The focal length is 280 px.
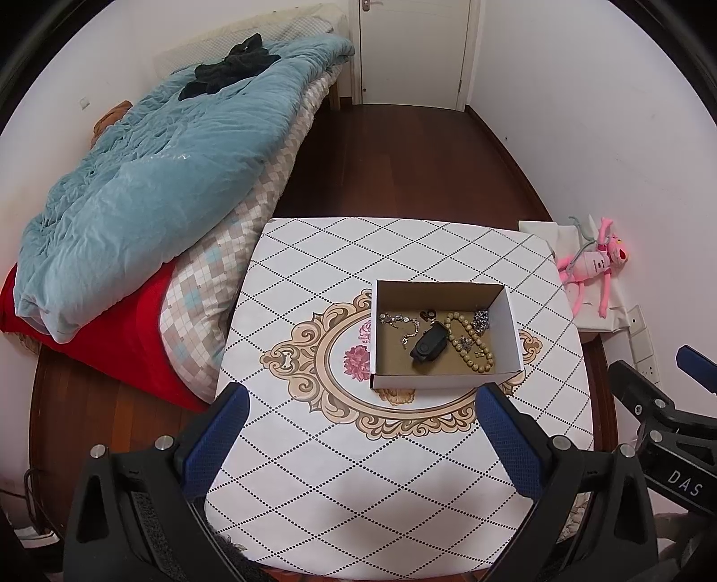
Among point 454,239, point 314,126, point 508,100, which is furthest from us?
point 314,126

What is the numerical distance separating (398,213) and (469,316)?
0.85 metres

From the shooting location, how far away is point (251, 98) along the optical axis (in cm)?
53.2

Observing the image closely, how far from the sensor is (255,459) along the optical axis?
0.950 ft

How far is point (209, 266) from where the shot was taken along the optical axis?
414 mm

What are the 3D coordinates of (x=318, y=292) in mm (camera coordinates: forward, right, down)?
(409, -64, -17)

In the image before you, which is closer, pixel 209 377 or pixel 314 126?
pixel 209 377

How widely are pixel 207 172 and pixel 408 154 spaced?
4.202ft

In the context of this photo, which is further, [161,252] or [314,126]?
[314,126]

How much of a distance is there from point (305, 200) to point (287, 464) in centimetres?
112.8

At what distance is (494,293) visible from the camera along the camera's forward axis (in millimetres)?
343

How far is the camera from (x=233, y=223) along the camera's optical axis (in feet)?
1.56

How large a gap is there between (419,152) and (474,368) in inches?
56.69

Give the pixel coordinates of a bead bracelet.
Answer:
[470, 342]

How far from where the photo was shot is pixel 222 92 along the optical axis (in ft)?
2.62

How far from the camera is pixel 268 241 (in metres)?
0.46

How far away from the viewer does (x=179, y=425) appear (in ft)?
2.32

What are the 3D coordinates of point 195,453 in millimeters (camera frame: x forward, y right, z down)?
(62, -50, 45)
